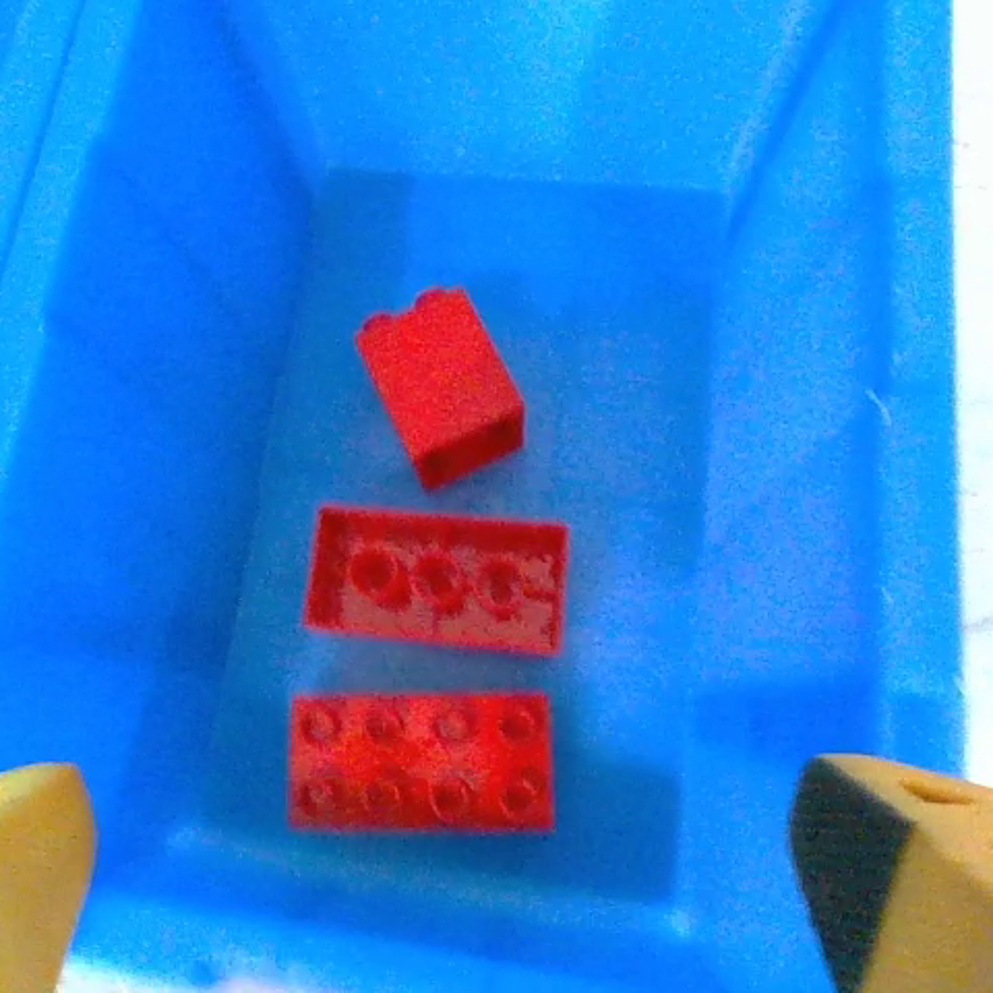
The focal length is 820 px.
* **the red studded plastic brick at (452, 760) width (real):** 0.031 m.
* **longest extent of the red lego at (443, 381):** 0.047 m.
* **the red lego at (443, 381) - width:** 0.031 m.
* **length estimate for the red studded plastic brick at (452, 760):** 0.064 m.
